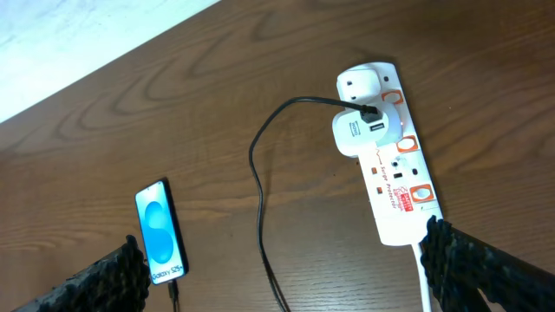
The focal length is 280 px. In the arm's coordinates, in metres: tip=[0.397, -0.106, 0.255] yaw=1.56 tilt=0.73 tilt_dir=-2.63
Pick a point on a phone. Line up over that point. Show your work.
Phone: pixel (165, 248)
Going straight down, the gripper lands at: (367, 221)
Offset right in the image ≈ -0.312 m
Offset up in the image ≈ -0.049 m
Image right, in the arm's axes = (cos(yaw), sin(yaw)) = (cos(1.56), sin(1.56)) = (0.011, 1.000)
Image up, in the arm's axes = (-sin(yaw), cos(yaw)) = (-1.000, 0.011)
Move = offset right × image right + offset up × image up = -0.312 × (0.011, 1.000) + (-0.049) × (-1.000, 0.011) = (0.046, -0.313) m
New position = tip + move = (0.397, -0.106) + (0.046, -0.313) = (0.443, -0.419) m
Distance to move = √(0.046² + (-0.313)²) = 0.316 m
Already lined up (within 0.02 m)? 0.316 ≥ 0.02, so no
